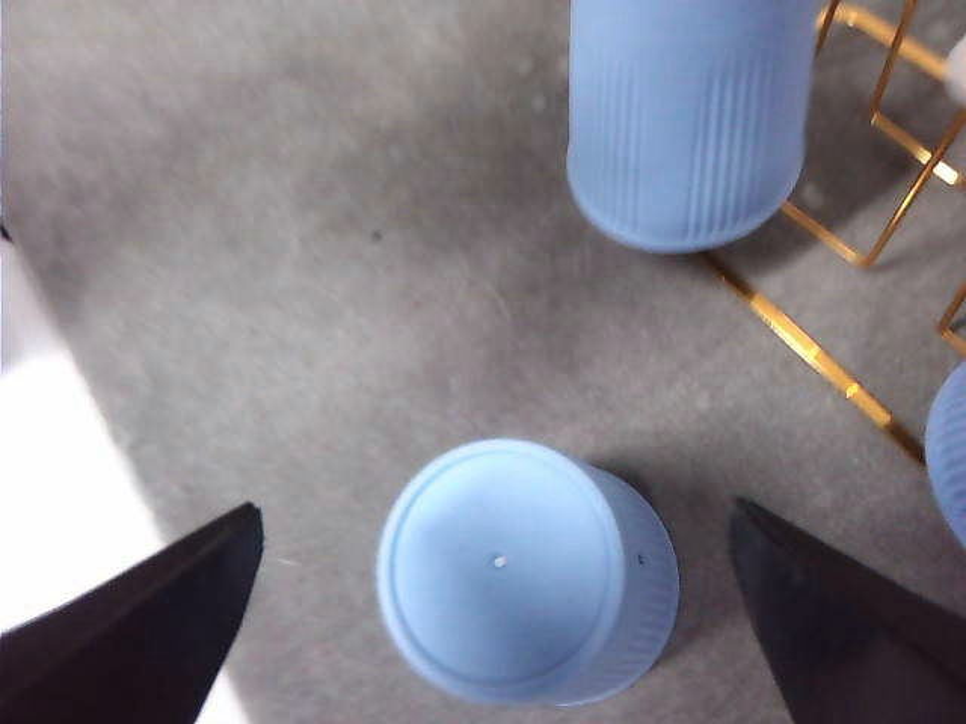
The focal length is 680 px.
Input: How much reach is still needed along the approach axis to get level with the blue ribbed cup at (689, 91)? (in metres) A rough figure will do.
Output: About 0.08 metres, forward only.
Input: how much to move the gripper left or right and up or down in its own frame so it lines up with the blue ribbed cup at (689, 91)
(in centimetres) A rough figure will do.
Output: You'd move 5 centimetres to the right and 7 centimetres up.
